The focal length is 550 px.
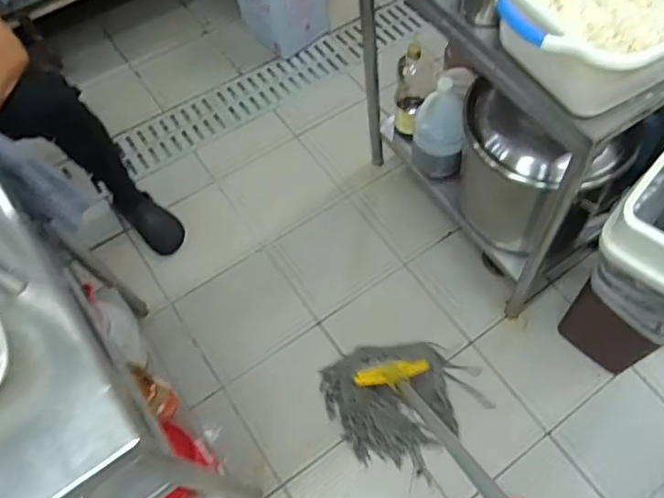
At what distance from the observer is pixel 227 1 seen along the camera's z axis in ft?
7.258

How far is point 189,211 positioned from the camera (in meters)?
1.807

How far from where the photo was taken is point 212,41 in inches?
90.14

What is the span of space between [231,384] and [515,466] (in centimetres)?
78.3

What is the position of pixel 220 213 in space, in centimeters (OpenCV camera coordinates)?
(-34.3, -10.9, 180.1)

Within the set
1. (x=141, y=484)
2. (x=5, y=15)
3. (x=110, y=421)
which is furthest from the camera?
(x=5, y=15)

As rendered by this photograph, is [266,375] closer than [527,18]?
No

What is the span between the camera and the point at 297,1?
1982mm

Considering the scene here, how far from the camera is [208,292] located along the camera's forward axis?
1704mm

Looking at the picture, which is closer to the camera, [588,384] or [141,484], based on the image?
[141,484]

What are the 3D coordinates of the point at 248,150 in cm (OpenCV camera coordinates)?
(-27.5, -33.2, 193.1)

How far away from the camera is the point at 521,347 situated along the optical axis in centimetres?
145.8

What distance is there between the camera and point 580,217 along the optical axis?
52.52 inches

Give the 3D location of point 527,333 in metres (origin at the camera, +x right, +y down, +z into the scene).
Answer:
(0.553, 0.242, 1.475)

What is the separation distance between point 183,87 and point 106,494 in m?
1.606

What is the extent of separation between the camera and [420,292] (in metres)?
1.598

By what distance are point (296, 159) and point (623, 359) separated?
1193mm

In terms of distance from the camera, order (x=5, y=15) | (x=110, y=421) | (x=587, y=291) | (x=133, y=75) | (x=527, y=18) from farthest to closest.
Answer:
1. (x=133, y=75)
2. (x=5, y=15)
3. (x=587, y=291)
4. (x=527, y=18)
5. (x=110, y=421)

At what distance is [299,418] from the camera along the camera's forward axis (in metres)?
1.461

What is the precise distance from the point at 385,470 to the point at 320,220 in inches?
30.99

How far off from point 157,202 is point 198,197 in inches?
4.74

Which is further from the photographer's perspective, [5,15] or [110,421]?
[5,15]

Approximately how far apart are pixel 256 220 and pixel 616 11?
123.1 centimetres
